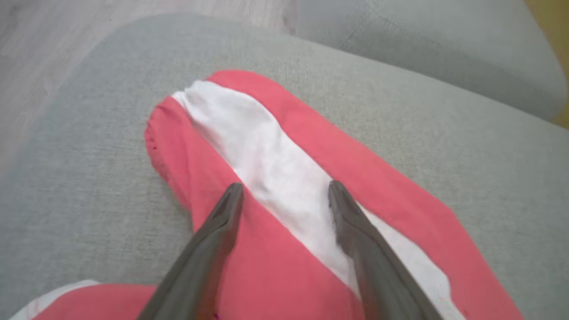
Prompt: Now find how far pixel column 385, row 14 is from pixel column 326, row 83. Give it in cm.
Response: 25.9 centimeters

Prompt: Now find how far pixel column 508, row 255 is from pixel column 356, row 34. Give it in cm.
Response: 35.7 centimeters

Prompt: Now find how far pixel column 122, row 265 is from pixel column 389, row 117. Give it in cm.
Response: 20.7 centimeters

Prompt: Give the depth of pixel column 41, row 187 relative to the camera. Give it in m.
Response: 0.124 meters

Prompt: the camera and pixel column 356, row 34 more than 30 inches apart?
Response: no

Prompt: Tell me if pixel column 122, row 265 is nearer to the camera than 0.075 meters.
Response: no

